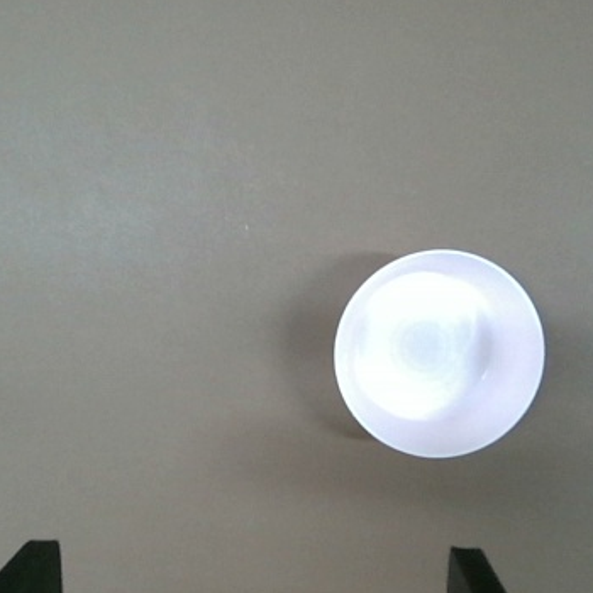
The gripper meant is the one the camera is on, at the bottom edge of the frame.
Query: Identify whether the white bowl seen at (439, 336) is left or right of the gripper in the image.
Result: Right.
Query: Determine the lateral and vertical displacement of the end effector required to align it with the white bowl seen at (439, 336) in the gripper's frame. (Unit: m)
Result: The gripper should go 0.099 metres right and 0.040 metres up.
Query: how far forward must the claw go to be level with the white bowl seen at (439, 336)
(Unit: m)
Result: That'd be 0.250 metres.
